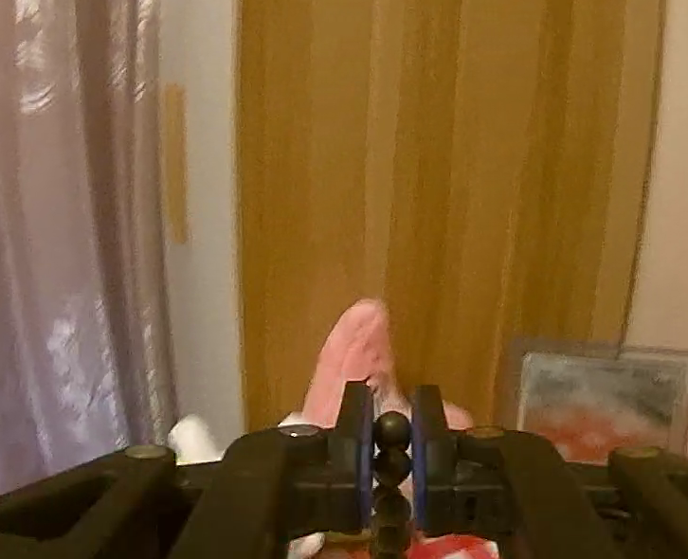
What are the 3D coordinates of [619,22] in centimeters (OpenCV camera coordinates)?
(30.6, -28.6, 70.9)

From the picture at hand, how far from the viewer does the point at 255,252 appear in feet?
2.152

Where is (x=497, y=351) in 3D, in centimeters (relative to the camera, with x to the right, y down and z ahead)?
(17.4, 8.4, 79.6)

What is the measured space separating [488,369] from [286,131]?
36.8 centimetres

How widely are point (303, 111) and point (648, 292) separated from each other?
0.494 m

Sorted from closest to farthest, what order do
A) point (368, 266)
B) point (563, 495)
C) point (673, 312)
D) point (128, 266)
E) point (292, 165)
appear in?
point (563, 495) → point (292, 165) → point (368, 266) → point (673, 312) → point (128, 266)

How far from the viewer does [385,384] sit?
680mm

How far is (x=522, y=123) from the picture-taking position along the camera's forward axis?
709mm

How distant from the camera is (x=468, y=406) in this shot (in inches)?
31.94

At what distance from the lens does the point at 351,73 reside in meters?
0.628

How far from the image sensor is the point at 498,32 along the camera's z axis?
0.665 metres

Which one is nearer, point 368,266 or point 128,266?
point 368,266

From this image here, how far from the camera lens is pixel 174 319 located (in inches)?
52.78

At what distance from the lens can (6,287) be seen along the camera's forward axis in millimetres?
1386

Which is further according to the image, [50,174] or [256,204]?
[50,174]

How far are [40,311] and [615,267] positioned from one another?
3.791 feet

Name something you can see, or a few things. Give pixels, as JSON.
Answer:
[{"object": "dark bead string", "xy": [392, 509]}]

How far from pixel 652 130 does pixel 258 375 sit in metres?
0.536
